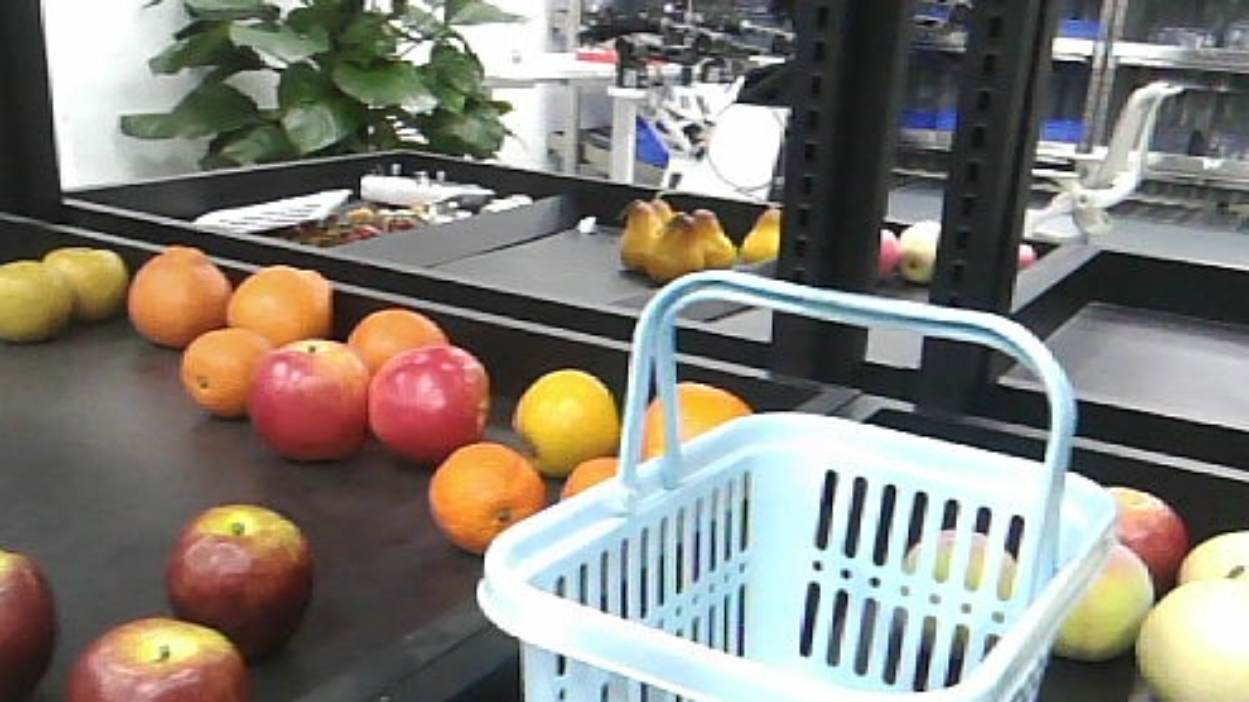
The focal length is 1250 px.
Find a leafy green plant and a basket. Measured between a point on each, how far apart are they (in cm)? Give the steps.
Leafy green plant: pixel (349, 46), depth: about 292.0 cm
Basket: pixel (738, 584), depth: about 66.6 cm
Offset in the image plane: about 138.5 cm
Depth offset = 292.0 - 66.6 = 225.4 cm
Total distance = sqrt(offset in the image plane^2 + depth offset^2) = sqrt(138.5^2 + 225.4^2) = 264.6 cm
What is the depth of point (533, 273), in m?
1.666
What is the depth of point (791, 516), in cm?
67.0
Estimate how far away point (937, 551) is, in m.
0.706
